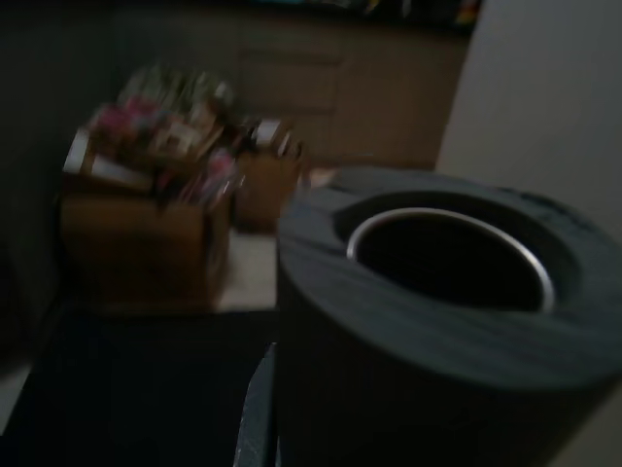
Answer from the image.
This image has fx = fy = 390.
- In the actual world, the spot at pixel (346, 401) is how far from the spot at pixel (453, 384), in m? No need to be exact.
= 0.02
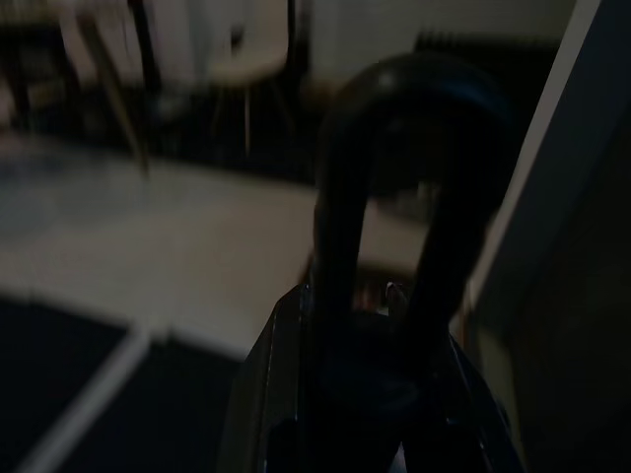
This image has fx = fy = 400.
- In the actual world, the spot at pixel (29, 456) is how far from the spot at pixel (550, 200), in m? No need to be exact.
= 1.34
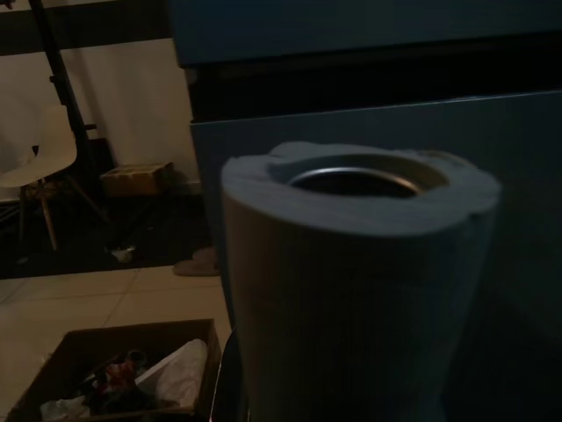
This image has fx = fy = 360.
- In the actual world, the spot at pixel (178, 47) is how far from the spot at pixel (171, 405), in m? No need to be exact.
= 0.90
